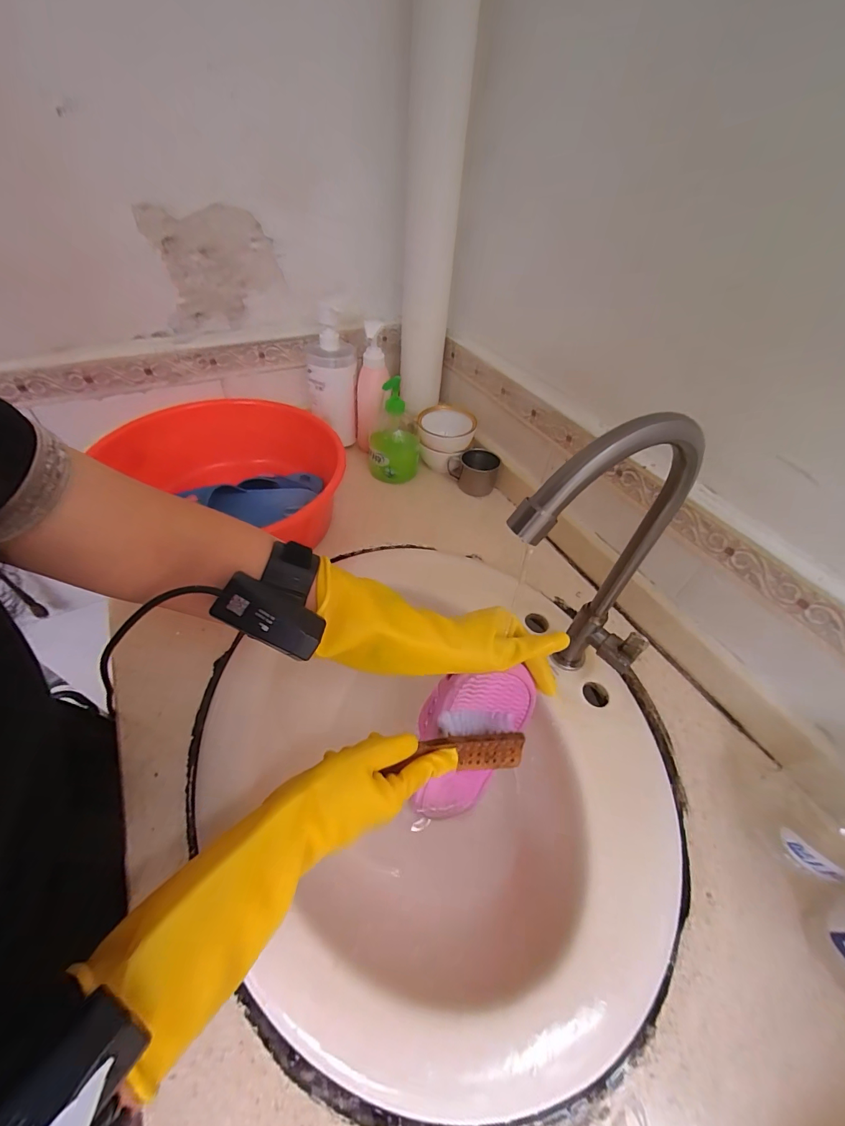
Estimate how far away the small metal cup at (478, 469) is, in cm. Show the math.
Edges: (448, 469), (500, 469)
Actual span ~ 8.8 cm
Apparent span = 500 - 448 = 52 px
Focal length ~ 410 px
Depth = focal length * actual span / apparent span = 410 * 8.8 / 52 = 69.4 cm
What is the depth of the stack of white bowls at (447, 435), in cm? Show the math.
Edges: (444, 404), (444, 474)
Actual span ~ 12.2 cm
Apparent span = 474 - 404 = 70 px
Depth = focal length * actual span / apparent span = 410 * 12.2 / 70 = 71.5 cm
